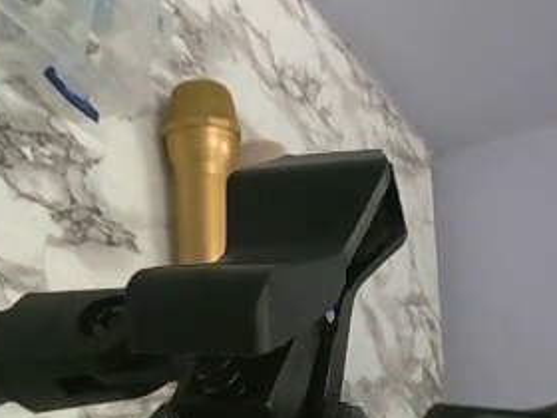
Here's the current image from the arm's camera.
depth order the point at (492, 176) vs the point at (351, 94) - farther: the point at (492, 176)
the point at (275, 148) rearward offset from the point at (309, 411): 0.420 m
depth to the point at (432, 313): 0.914 m
